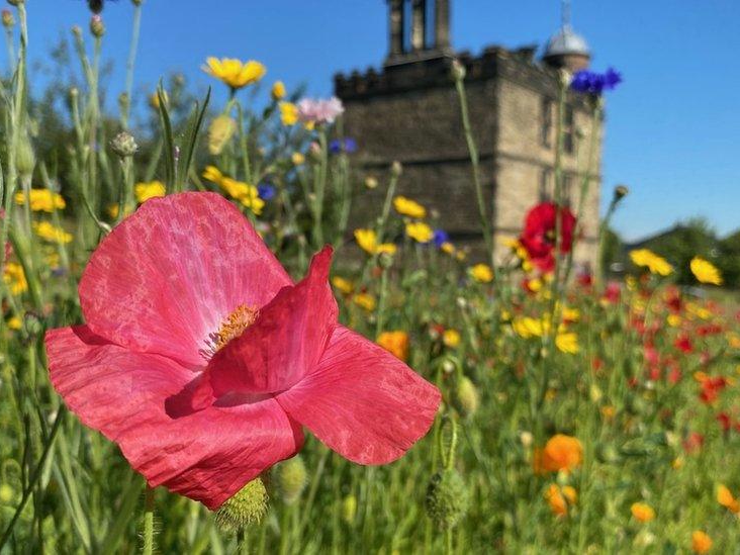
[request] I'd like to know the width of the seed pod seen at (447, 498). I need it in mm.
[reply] Just about 13 mm.
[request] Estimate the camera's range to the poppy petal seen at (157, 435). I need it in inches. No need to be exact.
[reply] About 7 in.
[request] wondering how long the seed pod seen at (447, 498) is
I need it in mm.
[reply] It's 18 mm long.
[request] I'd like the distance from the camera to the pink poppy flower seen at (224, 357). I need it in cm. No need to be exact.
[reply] I'd say 19 cm.
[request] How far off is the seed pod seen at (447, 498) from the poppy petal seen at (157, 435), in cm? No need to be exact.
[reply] They're about 13 cm apart.
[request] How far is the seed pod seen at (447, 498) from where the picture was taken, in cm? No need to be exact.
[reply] 29 cm from the camera.
